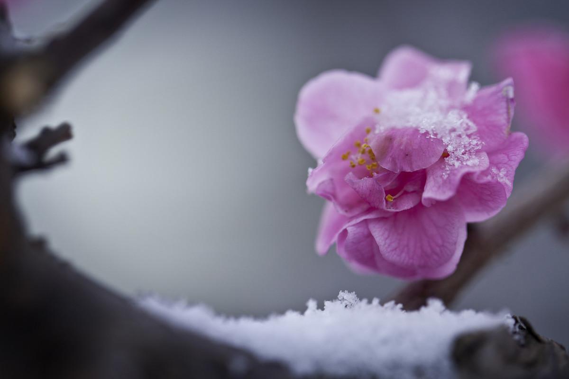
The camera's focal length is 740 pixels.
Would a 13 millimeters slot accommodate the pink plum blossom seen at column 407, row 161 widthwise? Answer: no
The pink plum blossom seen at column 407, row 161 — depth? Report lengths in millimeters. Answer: 80 millimeters or so.
